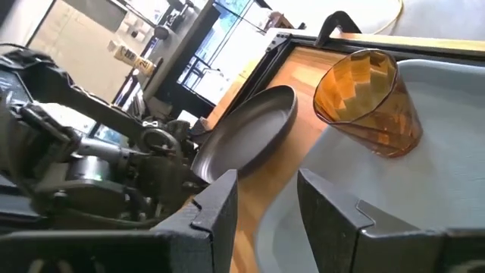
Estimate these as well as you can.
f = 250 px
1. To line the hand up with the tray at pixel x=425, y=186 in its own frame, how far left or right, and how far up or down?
right by 182 mm; down by 87 mm
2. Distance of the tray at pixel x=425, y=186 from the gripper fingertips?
242 mm
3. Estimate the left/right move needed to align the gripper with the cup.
right by 130 mm
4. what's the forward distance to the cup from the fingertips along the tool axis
202 mm
